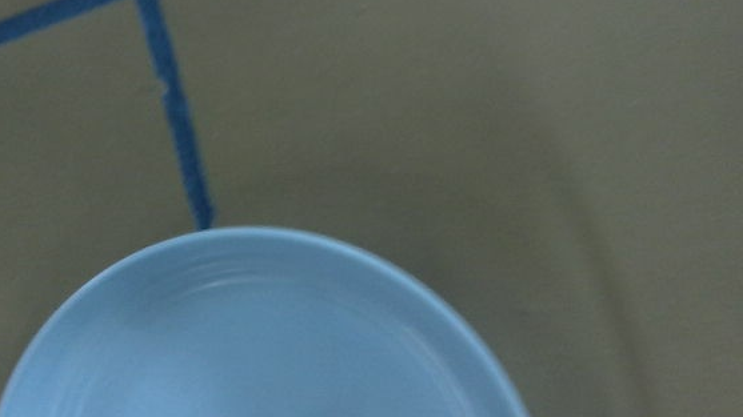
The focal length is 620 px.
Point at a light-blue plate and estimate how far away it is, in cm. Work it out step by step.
Pixel: (231, 355)
Endpoints: (24, 355), (491, 355)
Size in the image = 491 - 24 = 467 px
Actual size ≈ 16.4 cm
Depth = focal length * actual size / size in the image = 620 * 16.4 / 467 = 21.8 cm
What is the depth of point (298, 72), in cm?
23.6
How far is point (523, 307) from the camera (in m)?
0.220
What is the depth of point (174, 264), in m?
0.222
